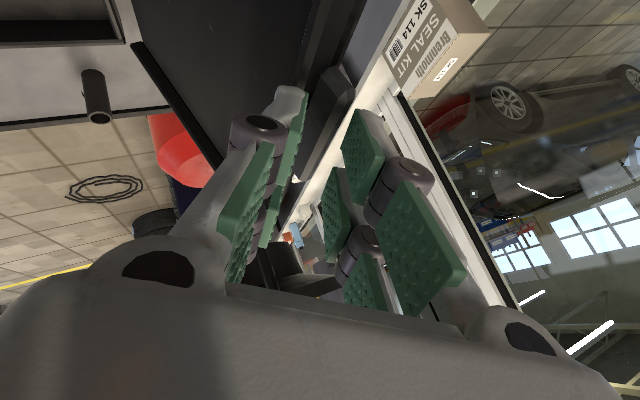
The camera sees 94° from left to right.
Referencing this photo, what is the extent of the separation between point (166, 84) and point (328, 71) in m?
0.306

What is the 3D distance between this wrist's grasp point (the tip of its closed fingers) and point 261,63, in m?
0.086

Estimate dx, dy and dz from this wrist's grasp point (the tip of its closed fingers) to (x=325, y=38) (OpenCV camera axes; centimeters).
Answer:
(0.4, -4.5, -2.0)

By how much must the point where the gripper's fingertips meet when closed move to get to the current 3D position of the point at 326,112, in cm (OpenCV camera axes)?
(0.5, -2.5, 0.2)

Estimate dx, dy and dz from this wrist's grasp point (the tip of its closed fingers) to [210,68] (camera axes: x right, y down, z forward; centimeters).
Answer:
(-8.5, -9.1, 11.0)

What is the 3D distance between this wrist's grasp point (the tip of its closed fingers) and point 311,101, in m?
0.032

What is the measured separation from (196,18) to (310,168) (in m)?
0.144

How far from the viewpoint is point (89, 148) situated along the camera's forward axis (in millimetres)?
1981

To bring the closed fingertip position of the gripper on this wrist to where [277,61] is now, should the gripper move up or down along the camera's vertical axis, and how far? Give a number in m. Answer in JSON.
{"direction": "up", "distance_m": 0.060}

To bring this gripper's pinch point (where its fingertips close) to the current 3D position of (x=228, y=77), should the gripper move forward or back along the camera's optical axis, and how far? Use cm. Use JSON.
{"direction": "forward", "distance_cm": 9.1}

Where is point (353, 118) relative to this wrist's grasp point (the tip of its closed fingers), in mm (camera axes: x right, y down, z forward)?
(16, -22, 0)

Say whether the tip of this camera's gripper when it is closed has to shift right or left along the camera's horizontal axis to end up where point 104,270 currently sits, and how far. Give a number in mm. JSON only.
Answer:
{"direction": "left", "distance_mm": 24}

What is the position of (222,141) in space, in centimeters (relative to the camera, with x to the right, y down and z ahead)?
(-10.0, -6.0, 30.9)

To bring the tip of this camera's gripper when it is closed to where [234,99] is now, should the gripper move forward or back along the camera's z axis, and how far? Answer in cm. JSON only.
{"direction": "forward", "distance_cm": 10.2}

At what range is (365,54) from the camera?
1.064 meters

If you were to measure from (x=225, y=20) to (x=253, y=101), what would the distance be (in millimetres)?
49

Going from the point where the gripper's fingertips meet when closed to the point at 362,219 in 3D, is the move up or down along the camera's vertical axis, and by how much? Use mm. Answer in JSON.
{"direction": "down", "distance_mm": 21}

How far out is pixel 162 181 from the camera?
267.7 cm

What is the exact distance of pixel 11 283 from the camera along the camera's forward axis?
140.25 inches

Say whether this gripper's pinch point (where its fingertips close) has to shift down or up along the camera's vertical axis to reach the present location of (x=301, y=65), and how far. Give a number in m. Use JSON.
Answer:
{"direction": "up", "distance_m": 0.040}
